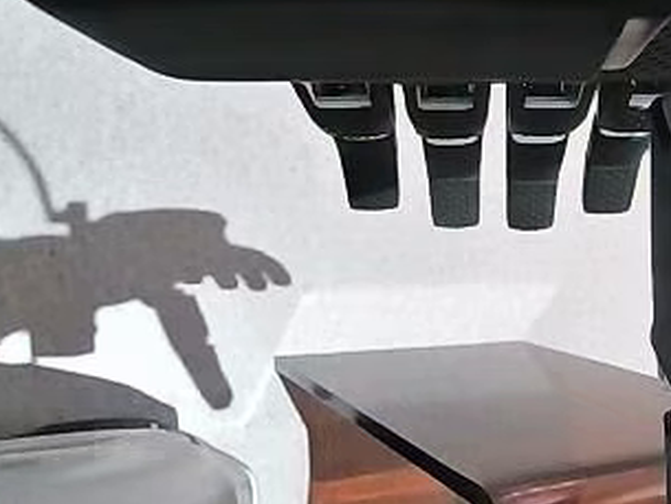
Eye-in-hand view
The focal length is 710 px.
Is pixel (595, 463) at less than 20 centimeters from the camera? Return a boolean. False
